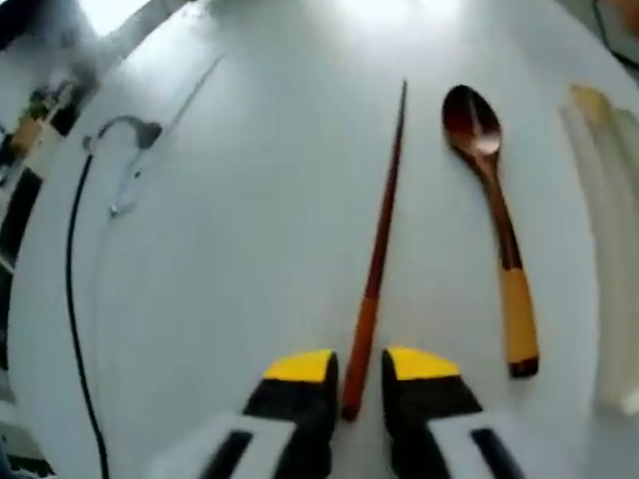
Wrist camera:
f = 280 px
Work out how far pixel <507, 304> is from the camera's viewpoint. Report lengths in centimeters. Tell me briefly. Looking through the camera, pixel <507, 304> is about 10.4 cm away.
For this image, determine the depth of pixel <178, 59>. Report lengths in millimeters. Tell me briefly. Pixel <178, 59> sits 361 mm from the camera.
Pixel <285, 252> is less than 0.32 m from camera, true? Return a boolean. true
